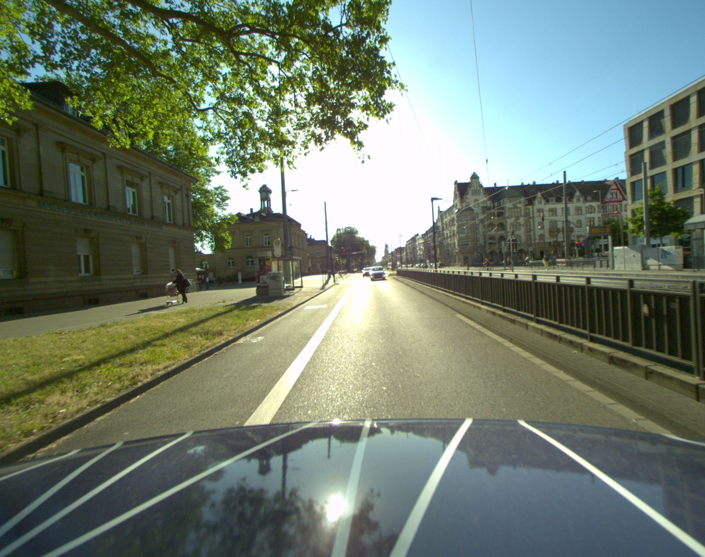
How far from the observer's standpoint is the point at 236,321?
9.88m

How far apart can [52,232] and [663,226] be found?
46685 mm

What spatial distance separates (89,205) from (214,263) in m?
44.5

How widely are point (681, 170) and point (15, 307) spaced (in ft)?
186

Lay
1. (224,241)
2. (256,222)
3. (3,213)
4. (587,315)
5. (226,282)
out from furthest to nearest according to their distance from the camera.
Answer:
(256,222) > (226,282) > (224,241) > (3,213) > (587,315)

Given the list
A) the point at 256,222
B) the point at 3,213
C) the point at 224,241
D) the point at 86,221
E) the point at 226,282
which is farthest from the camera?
the point at 256,222

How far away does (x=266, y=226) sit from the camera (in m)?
53.3

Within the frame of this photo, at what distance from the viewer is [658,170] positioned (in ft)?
112

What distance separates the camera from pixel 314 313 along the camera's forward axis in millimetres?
11419

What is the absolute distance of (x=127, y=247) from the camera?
19256mm

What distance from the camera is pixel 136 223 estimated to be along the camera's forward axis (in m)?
20.0

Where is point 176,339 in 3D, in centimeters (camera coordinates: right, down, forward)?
(-432, 149, 768)

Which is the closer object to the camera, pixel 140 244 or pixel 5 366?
pixel 5 366

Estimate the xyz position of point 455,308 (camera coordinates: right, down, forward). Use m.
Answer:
(3.41, 0.98, 9.63)

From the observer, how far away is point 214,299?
1902 cm

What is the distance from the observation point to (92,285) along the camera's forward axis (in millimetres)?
16796

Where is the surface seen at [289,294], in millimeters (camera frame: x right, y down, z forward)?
(-4200, 1027, 20487)

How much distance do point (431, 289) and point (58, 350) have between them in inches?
536

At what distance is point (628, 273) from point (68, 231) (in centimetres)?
3126

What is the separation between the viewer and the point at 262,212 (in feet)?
181

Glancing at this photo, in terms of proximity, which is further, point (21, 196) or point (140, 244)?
point (140, 244)

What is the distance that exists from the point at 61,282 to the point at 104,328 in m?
8.59

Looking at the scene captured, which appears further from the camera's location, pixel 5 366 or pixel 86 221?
pixel 86 221
